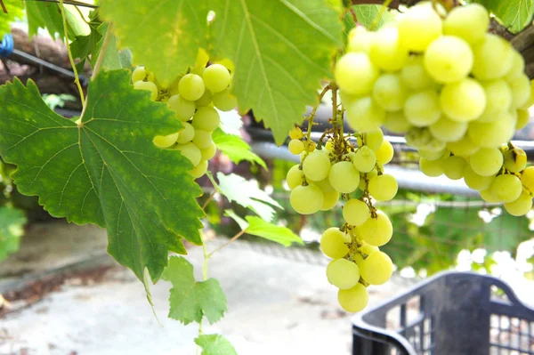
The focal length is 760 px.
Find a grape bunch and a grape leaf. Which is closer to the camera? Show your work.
Grape bunch: pixel (192, 108), depth ≈ 48.5 cm
Grape leaf: pixel (192, 294), depth ≈ 68.3 cm
Compare the depths: 48.5 < 68.3
Closer to the camera: grape bunch
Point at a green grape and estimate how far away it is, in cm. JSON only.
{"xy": [448, 59], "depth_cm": 32.7}
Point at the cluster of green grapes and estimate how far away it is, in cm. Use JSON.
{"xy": [358, 208], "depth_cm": 44.1}
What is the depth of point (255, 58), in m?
0.396
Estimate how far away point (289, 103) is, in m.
0.392
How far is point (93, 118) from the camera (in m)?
0.464
